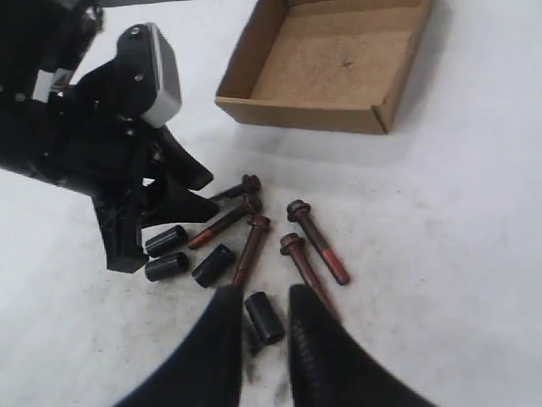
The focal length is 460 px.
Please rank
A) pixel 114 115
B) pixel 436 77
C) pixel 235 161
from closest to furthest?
1. pixel 114 115
2. pixel 436 77
3. pixel 235 161

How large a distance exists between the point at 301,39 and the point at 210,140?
0.431ft

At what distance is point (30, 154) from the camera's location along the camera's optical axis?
0.848 ft

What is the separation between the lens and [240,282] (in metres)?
0.356

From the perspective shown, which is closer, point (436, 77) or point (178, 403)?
point (178, 403)

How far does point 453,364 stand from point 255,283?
0.149 metres

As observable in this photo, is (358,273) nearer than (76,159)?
No

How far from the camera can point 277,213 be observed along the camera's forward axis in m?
0.376

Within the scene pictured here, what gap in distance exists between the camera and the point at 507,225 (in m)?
0.294

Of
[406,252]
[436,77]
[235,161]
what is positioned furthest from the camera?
[235,161]

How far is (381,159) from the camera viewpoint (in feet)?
1.160

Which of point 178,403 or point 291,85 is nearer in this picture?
point 178,403

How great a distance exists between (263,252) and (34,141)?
0.599 feet

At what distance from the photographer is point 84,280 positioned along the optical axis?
443 mm

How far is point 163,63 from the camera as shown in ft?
0.858

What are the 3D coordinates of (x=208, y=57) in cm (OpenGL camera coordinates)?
(-6.9, 15.9, -49.9)

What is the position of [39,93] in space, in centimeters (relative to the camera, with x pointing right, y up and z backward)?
(-12.6, 6.0, -25.0)

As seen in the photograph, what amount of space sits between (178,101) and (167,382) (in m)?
0.221

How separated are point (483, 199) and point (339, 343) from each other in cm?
25.6

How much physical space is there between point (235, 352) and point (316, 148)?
304 millimetres

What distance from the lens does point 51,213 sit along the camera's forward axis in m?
0.508

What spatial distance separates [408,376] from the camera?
286 mm

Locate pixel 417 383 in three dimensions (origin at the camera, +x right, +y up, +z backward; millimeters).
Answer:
(88, -108, -282)
